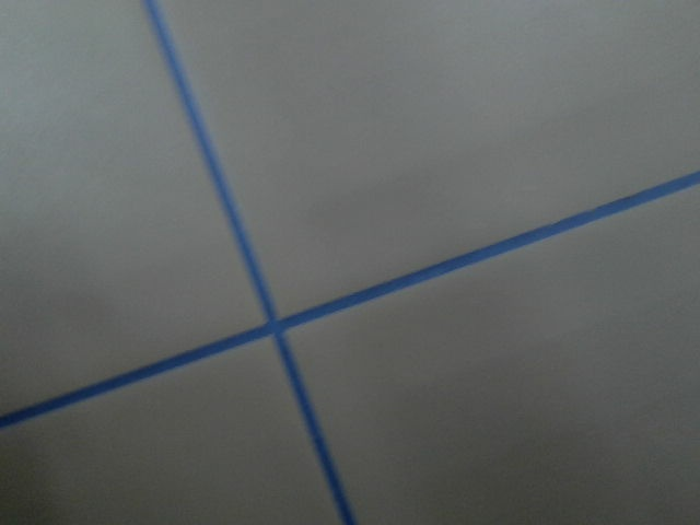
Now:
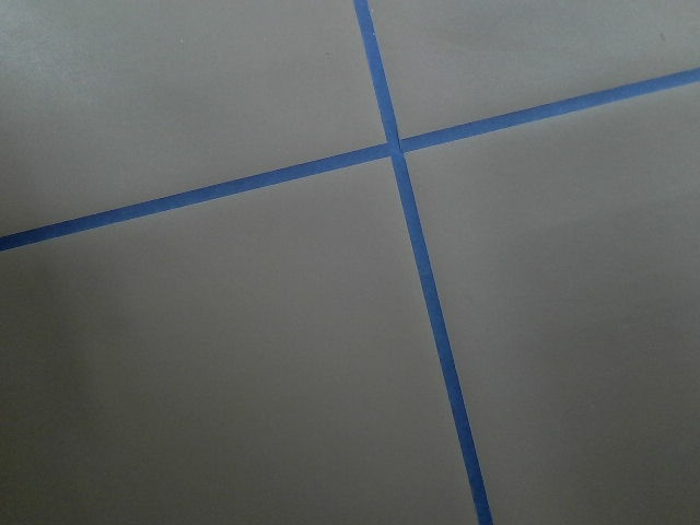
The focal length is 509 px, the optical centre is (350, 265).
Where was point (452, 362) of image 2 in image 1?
out of view
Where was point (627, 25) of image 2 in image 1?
[430, 219]
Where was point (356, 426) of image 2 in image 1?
out of view
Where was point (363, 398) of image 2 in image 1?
out of view
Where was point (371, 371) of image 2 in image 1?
out of view
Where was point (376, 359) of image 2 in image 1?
out of view
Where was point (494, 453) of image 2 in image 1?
out of view
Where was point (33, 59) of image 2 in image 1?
out of view
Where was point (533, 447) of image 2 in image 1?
out of view
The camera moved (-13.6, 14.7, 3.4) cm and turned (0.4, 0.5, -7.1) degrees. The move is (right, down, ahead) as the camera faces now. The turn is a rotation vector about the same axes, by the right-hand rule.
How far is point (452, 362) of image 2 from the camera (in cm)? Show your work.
Match in image 1: out of view, so can't triangulate
Depth by eye: about 36.3 cm
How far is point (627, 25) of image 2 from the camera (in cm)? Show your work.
Match in image 1: (430, 219)
Lens distortion: small
Without the rotation = (430, 219) rotated by (-0.4, -0.5, 7.1) degrees = (430, 233)
Parallax in y = 233 - 25 = 208 px
Pixels from centre = 233 - 265 = -32 px
Depth = (focal length * move down - pixels from centre * move ahead) / parallax = (509 * 14.7 - (-32) * 3.4) / 208 = (7482.3 - (-108.8)) / 208 = 7591.1 / 208 = 36.5 cm
